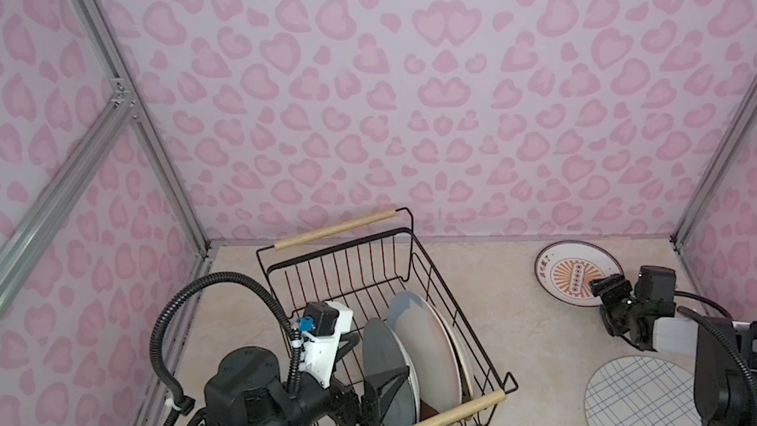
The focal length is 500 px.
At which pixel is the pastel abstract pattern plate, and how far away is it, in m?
(433, 338), 0.807 m
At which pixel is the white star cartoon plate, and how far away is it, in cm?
(457, 353), 78.5 cm
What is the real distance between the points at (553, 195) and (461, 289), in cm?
30.5
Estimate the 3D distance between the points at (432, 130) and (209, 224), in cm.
59.4
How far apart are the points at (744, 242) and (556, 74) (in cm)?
52.7
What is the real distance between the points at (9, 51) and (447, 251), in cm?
85.6
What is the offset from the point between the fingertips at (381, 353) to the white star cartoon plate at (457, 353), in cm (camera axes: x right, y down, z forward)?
11.0, 1.9, 13.2
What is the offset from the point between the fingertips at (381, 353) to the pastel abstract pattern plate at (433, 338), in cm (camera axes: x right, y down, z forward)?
7.3, -0.1, 15.4
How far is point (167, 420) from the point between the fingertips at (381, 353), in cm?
25.6
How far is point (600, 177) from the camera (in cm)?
113.5
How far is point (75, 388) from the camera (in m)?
0.825
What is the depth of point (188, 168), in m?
1.099
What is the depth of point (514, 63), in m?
0.942
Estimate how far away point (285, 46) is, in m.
0.911
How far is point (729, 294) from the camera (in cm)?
109.7
